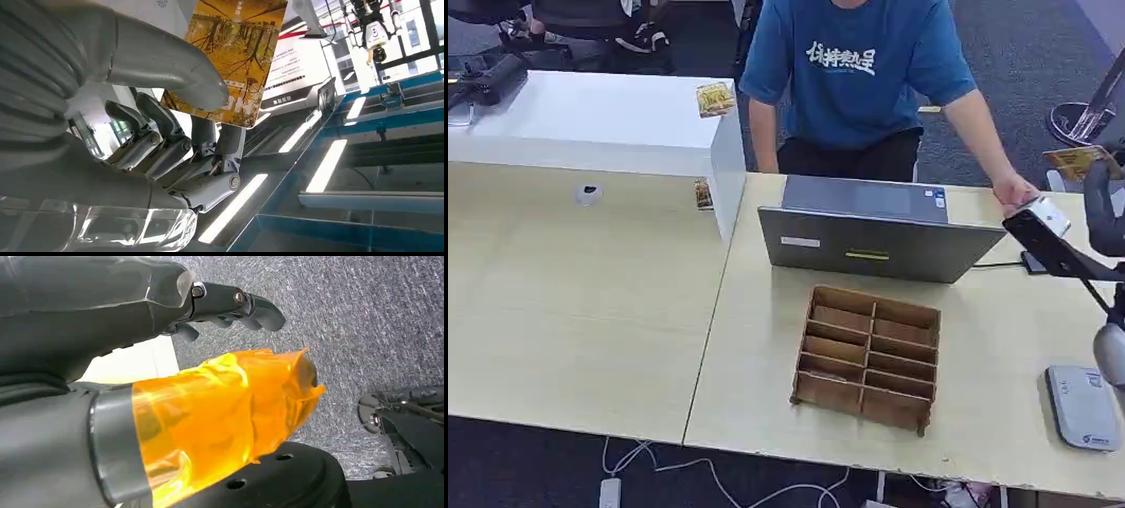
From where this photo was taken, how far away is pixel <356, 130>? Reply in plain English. Estimated at 3.66 m.
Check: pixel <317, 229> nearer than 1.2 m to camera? no
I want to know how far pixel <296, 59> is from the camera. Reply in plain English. Around 5.92 m.
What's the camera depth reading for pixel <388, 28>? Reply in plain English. Pixel <388, 28> sits about 3.53 m away.
